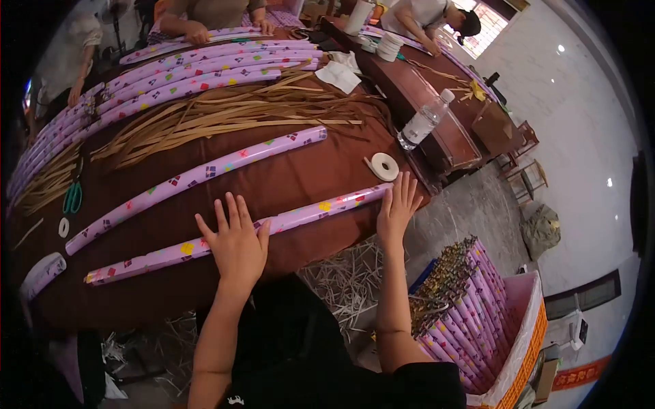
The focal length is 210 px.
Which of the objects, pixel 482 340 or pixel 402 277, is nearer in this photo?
pixel 402 277

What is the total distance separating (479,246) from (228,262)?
0.989 meters

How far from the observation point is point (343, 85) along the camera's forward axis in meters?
0.610

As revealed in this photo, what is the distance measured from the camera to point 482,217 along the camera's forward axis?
5.980 feet

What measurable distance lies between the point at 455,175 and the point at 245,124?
4.753 feet

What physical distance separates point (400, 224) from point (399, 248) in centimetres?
4.9

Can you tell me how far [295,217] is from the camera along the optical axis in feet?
1.209

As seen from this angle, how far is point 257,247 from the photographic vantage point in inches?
12.25

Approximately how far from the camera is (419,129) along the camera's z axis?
502 mm

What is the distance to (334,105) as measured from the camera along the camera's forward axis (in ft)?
1.755

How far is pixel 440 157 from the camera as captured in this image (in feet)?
1.920

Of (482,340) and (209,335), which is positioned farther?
(482,340)

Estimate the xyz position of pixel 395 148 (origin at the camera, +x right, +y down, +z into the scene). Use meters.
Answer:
(0.192, -0.161, 0.552)

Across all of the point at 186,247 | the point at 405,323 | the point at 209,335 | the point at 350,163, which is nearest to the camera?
the point at 209,335

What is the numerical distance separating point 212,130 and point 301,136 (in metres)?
0.208

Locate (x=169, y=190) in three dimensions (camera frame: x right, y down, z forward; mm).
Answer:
(-290, -26, 306)

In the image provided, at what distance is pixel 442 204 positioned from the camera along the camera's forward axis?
165.0cm

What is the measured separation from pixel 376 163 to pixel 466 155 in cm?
36.2

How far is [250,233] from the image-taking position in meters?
0.316

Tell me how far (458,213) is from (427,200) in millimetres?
1494

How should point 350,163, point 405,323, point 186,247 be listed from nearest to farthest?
point 186,247 → point 405,323 → point 350,163

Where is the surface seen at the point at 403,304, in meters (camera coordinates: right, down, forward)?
(0.156, 0.202, 0.374)
